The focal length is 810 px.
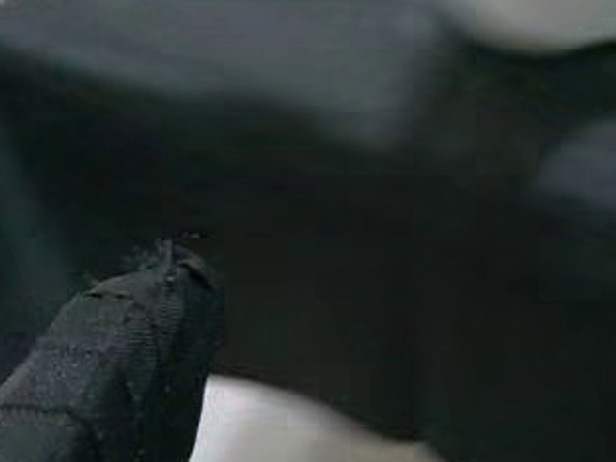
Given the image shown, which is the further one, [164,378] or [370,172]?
[370,172]

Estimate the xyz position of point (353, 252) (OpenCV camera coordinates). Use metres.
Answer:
(0.013, 0.007, 0.235)

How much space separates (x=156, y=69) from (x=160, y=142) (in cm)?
2.3

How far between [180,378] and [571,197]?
141 millimetres

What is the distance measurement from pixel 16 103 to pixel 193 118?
0.069 m

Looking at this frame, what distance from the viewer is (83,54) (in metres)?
0.263

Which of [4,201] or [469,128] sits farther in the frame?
[4,201]

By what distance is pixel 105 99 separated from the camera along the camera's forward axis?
259 mm

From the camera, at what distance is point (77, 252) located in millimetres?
303

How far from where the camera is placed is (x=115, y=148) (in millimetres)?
266

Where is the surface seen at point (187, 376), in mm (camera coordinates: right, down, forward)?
(-13, 16, 90)

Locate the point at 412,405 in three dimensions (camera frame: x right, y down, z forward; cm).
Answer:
(3.4, 5.7, 25.6)

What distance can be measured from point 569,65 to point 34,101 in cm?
17.3

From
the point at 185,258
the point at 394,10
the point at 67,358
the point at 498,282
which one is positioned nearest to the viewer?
the point at 67,358

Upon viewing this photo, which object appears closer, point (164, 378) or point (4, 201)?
point (164, 378)

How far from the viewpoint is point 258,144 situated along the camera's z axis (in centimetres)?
23.7

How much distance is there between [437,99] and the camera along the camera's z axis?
0.757ft

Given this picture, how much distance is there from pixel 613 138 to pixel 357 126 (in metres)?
0.072

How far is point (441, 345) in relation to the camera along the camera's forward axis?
9.21 inches

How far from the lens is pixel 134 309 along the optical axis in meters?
0.083

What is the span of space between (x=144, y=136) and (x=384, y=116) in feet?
0.258

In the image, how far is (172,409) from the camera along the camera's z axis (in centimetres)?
8.6

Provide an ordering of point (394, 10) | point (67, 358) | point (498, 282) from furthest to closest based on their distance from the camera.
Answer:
point (394, 10)
point (498, 282)
point (67, 358)
